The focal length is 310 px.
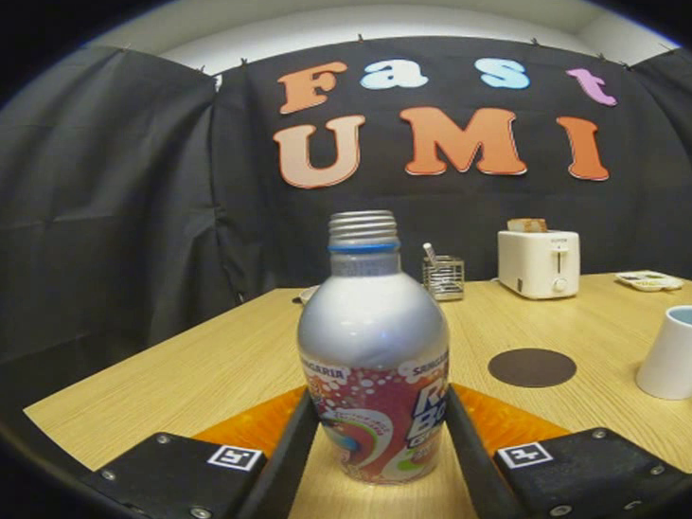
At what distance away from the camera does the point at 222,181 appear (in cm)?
96.1

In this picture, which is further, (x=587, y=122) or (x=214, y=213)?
(x=214, y=213)

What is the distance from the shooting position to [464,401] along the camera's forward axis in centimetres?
11.5

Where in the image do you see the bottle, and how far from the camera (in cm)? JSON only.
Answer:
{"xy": [374, 354], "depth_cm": 10.2}

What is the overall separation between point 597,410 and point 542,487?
0.663ft

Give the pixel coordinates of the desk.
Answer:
(213, 373)

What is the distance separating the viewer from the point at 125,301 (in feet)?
2.385

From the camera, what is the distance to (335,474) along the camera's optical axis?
14.6 centimetres

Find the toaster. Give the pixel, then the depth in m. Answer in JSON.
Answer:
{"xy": [539, 262], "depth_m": 0.478}

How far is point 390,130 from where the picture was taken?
0.799m

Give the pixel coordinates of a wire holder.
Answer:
(444,277)

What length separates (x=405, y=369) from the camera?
4.06 inches

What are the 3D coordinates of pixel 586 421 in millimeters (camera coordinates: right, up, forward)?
(181, -138, 149)

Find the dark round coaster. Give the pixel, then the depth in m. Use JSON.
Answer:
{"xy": [532, 366], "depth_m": 0.258}

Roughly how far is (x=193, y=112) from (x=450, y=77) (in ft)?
2.811

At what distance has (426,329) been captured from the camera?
0.352ft

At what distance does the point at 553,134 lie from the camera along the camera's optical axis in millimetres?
643

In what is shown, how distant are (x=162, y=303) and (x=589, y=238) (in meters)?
1.266

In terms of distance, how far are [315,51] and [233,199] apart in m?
0.651

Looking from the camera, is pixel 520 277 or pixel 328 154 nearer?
pixel 520 277

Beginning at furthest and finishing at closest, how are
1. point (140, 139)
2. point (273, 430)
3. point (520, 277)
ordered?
point (140, 139), point (520, 277), point (273, 430)

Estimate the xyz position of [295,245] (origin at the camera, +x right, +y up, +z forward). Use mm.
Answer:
(-157, 50, 958)

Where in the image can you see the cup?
(690, 354)
